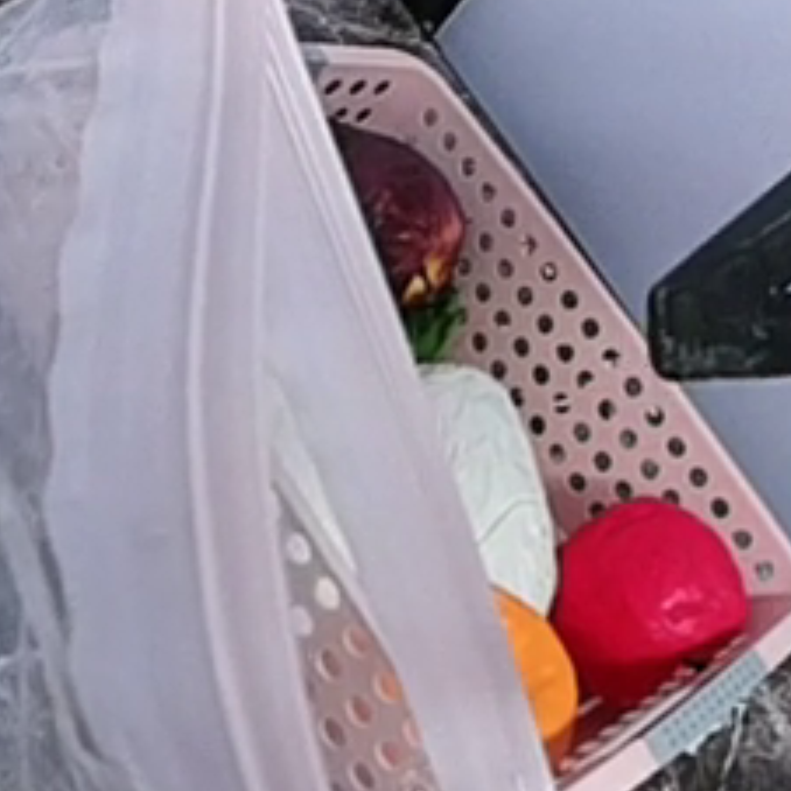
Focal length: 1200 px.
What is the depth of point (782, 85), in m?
0.66
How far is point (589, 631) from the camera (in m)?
0.42
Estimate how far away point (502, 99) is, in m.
0.78
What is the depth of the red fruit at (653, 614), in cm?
42.9
